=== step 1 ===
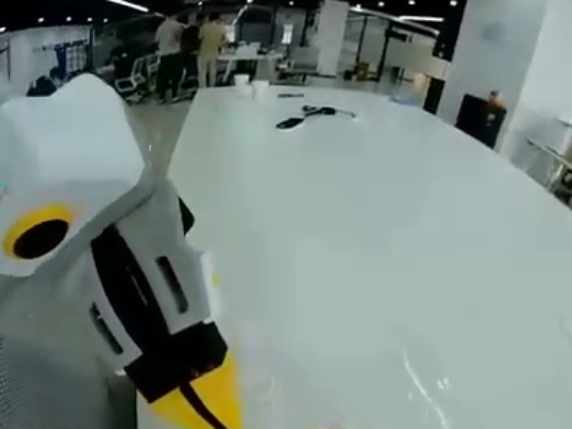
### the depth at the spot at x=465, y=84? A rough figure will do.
Looking through the camera, the spot at x=465, y=84 is about 238 centimeters away.

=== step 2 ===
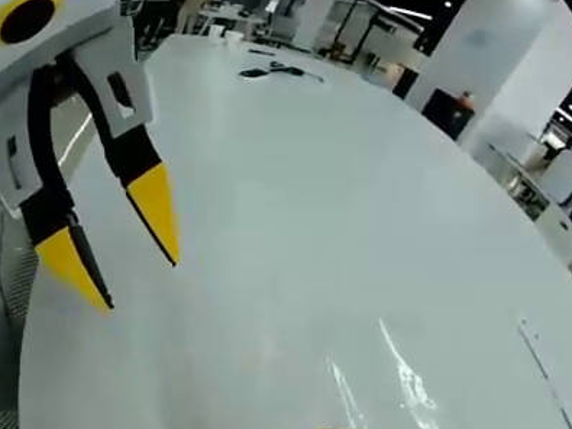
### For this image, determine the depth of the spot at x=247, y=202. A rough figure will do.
Looking through the camera, the spot at x=247, y=202 is about 35 centimeters away.

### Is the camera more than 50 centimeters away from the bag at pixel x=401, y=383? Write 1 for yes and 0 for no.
0

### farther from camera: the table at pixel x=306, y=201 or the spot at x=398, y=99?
Between the table at pixel x=306, y=201 and the spot at x=398, y=99, the greater distance from the camera belongs to the spot at x=398, y=99.

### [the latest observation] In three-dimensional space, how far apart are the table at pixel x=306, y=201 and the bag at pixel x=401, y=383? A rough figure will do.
The distance of the table at pixel x=306, y=201 from the bag at pixel x=401, y=383 is about 25 centimeters.

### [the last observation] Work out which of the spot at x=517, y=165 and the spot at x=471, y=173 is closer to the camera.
Looking at the spot at x=517, y=165 and the spot at x=471, y=173, what sits nearer the lens is the spot at x=471, y=173.

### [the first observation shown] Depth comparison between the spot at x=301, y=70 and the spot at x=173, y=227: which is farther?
Between the spot at x=301, y=70 and the spot at x=173, y=227, the more distant from the lens is the spot at x=301, y=70.

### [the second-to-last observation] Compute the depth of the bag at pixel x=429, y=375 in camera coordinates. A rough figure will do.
The distance from the camera to the bag at pixel x=429, y=375 is 25 centimeters.

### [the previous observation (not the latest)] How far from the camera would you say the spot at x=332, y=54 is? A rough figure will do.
The distance from the camera to the spot at x=332, y=54 is 583 centimeters.

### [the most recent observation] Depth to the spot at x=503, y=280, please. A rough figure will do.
The z-distance from the camera to the spot at x=503, y=280 is 42 centimeters.

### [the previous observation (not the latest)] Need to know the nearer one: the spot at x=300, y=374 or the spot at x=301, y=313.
Comparing how far the spot at x=300, y=374 and the spot at x=301, y=313 are from the camera, the nearer is the spot at x=300, y=374.

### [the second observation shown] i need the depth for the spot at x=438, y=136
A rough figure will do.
From the lens, the spot at x=438, y=136 is about 109 centimeters away.

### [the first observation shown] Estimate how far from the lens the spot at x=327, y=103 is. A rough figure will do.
The range from the camera to the spot at x=327, y=103 is 125 centimeters.

